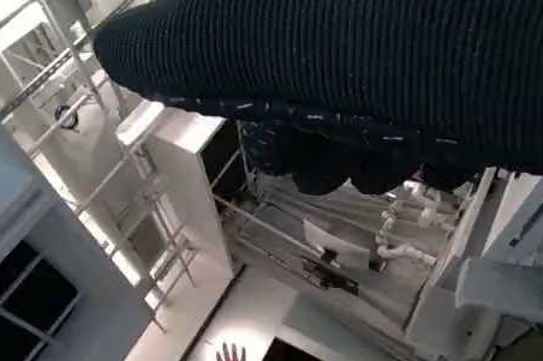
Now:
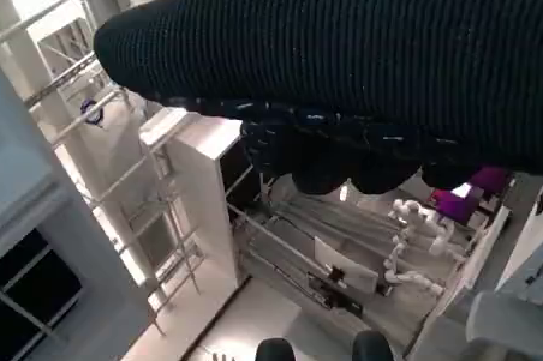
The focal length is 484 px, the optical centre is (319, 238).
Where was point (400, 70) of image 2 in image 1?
on the gripper
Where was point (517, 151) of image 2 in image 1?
on the gripper
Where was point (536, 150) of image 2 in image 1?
on the gripper
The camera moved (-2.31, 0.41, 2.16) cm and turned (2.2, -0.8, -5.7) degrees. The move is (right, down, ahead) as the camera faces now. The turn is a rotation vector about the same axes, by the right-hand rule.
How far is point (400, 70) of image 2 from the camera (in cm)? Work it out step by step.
Match in image 1: it moves with the camera, so can't triangulate
Estimated depth ≈ 6.9 cm
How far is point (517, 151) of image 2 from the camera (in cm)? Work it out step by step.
Match in image 1: it moves with the camera, so can't triangulate
Estimated depth ≈ 6.7 cm
